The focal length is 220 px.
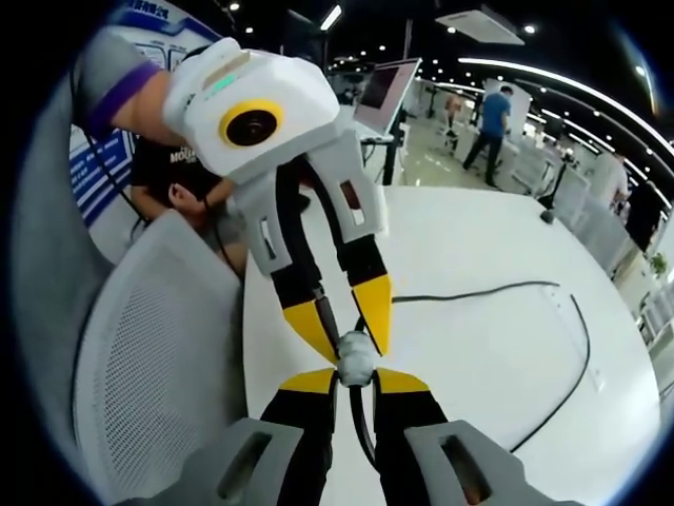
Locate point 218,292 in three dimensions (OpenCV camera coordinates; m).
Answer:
(-0.184, 0.043, 0.282)

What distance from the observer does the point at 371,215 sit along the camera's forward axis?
11.8 cm

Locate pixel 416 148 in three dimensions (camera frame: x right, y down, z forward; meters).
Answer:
(1.366, -2.232, 3.792)

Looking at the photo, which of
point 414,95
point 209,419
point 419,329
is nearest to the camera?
point 209,419

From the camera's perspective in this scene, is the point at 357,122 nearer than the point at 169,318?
No

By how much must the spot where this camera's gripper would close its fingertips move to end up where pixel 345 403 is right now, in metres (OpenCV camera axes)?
(-0.004, 0.096, 0.090)

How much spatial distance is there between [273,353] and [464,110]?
5845 mm

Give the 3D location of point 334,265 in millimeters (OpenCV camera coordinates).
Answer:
(-20, 4, 373)

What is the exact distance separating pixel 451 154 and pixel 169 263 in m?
4.621

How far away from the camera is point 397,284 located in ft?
1.152

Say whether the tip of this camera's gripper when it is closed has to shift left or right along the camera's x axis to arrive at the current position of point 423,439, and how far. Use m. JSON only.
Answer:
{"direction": "right", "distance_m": 0.019}

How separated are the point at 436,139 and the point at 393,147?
428.0cm

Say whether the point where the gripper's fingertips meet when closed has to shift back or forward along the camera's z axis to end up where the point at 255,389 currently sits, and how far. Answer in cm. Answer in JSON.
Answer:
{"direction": "forward", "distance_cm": 9.0}

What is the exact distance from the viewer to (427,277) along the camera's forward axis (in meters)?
0.364

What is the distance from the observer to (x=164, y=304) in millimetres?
182

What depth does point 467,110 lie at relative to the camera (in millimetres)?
3742

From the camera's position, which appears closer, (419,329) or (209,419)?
(209,419)

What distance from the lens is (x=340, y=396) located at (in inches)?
8.70

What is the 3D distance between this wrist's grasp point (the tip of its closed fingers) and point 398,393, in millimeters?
52

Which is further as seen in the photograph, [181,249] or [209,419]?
[181,249]

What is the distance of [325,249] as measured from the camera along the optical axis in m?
0.402

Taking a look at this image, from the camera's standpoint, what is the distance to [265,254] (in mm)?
130

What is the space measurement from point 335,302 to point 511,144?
11.993ft

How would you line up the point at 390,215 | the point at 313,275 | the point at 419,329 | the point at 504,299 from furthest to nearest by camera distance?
the point at 390,215 > the point at 504,299 > the point at 419,329 > the point at 313,275

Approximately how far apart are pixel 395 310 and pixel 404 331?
37mm

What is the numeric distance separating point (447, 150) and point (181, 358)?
4.756m

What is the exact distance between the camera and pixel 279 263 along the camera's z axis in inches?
5.11
